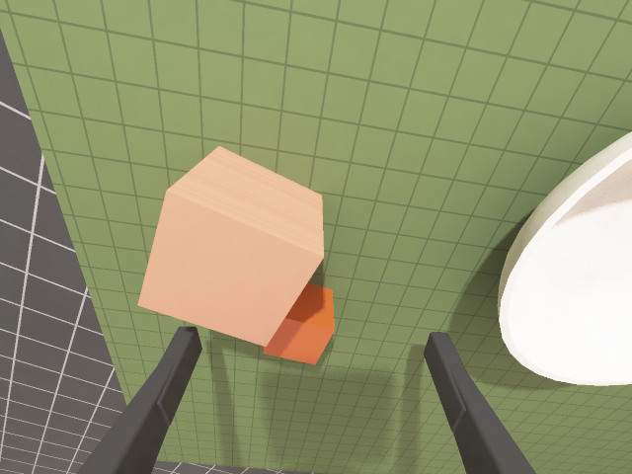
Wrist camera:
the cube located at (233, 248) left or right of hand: left
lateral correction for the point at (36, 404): left
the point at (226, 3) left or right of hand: left
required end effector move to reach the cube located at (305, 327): 0.3cm to the left, then 1.4cm up, then 0.5cm back
